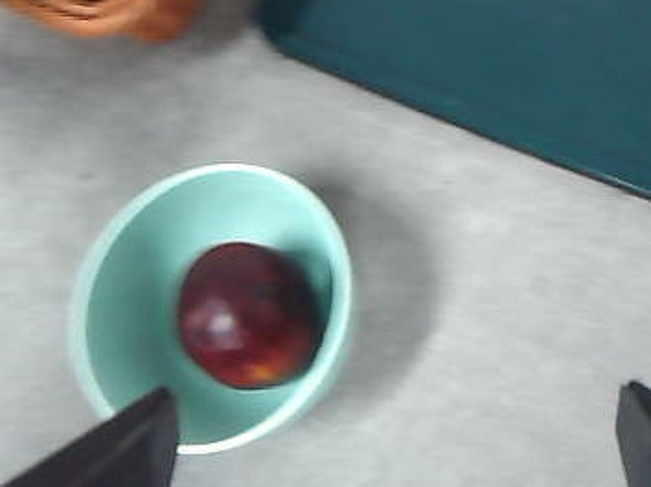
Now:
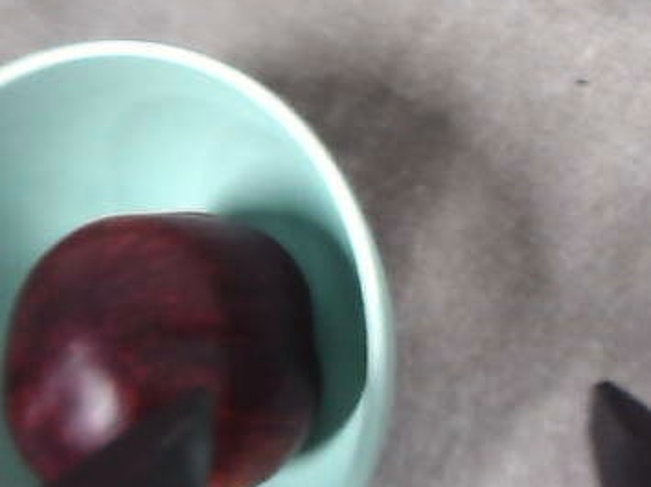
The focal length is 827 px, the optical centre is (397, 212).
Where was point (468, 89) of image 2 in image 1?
[391, 188]
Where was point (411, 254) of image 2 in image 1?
[364, 271]
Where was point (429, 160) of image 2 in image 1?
[372, 224]
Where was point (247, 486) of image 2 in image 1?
[286, 367]
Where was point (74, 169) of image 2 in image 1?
[196, 230]
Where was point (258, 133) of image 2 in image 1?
[289, 205]
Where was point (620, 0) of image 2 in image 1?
[463, 143]
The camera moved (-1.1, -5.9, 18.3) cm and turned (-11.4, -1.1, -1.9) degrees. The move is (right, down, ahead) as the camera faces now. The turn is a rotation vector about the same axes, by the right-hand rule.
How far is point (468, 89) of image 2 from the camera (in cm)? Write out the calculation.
Same point in image 1: (391, 188)
Lens distortion: small
Without the rotation = (391, 188) rotated by (11.4, 1.1, 1.9) degrees = (411, 20)
Parallax in y = 20 − 89 = -69 px
Pixels from centre = 20 − 212 = -192 px
Depth = (focal length × move down − pixels from centre × move ahead) / parallax = (827 × (-5.9) − (-192) × 18.3) / (-69) = (-4879.3 − (-3513.6)) / (-69) = -1365.7 / (-69) = 19.8 cm
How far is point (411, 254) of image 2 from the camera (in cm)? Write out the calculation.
Same point in image 1: (364, 271)
Lens distortion: small
Without the rotation = (364, 271) rotated by (11.4, 1.1, 1.9) degrees = (381, 105)
Parallax in y = 105 − 254 = -149 px
Pixels from centre = 105 − 212 = -107 px
Depth = (focal length × move down − pixels from centre × move ahead) / parallax = (827 × (-5.9) − (-107) × 18.3) / (-149) = (-4879.3 − (-1958.1)) / (-149) = -2921.2 / (-149) = 19.6 cm
